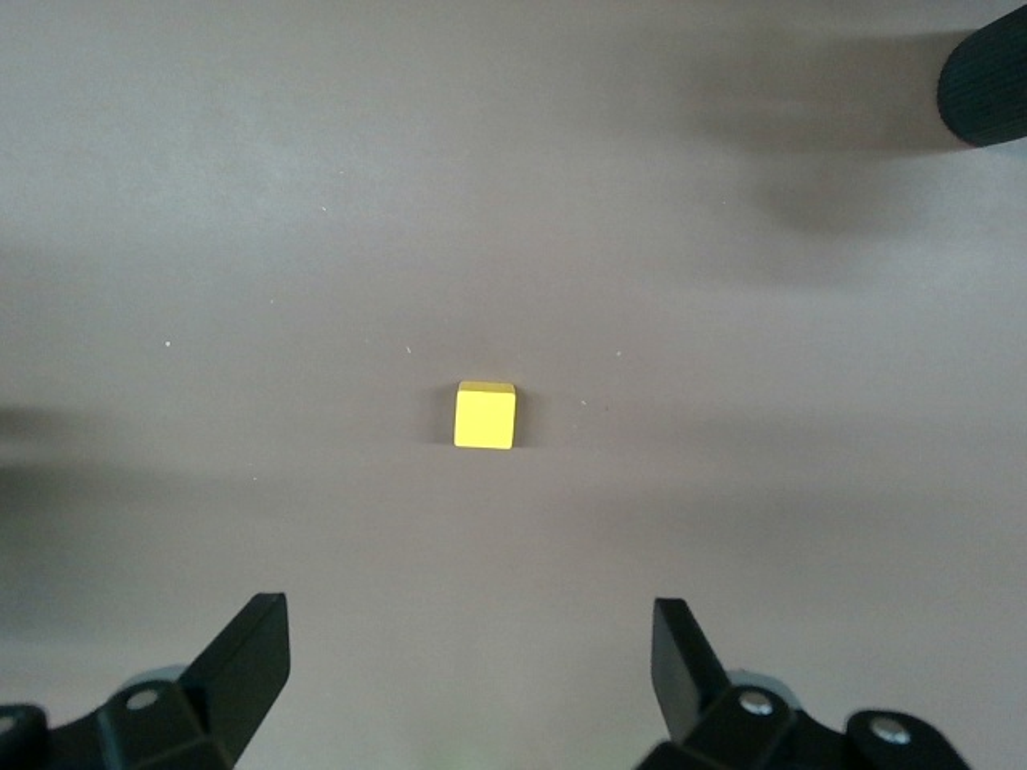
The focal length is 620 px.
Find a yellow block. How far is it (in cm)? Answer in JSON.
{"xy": [485, 414], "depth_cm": 53.2}
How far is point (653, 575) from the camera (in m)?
0.62
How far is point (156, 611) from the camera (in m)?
0.62
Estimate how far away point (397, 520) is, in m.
0.60
